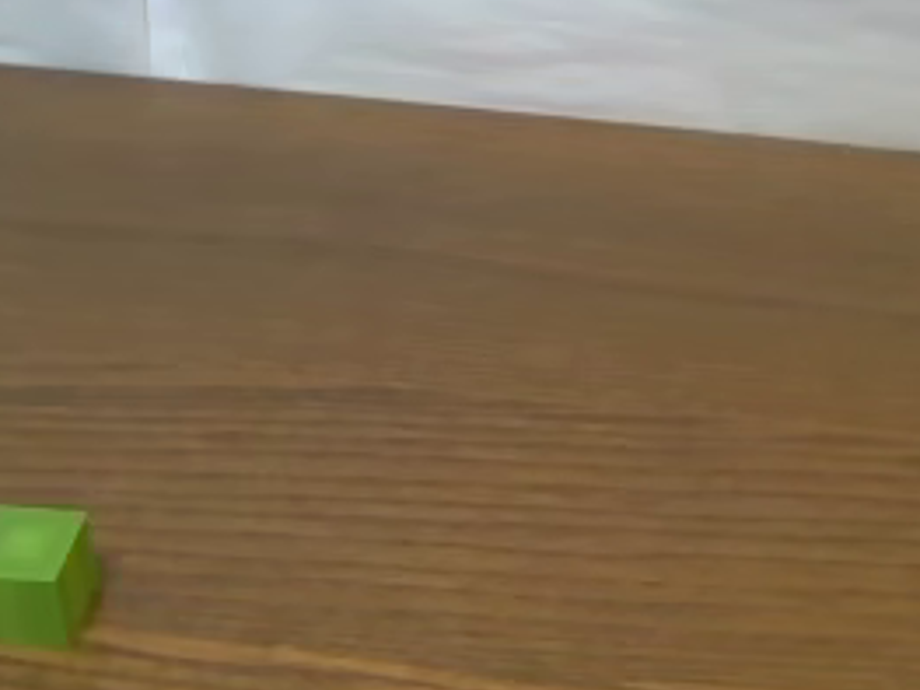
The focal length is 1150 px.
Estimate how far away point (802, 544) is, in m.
0.364
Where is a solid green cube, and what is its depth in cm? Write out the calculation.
Position in the image: (29, 572)
Edges: (26, 641), (33, 508)
Size in pixels = √((33 − 26)² + (641 − 508)²) = 133 px
Actual size ≈ 3.5 cm
Depth = focal length × actual size / size in pixels = 1150 × 3.5 / 133 = 30.3 cm
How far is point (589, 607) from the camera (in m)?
0.334
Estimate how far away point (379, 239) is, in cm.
50.8
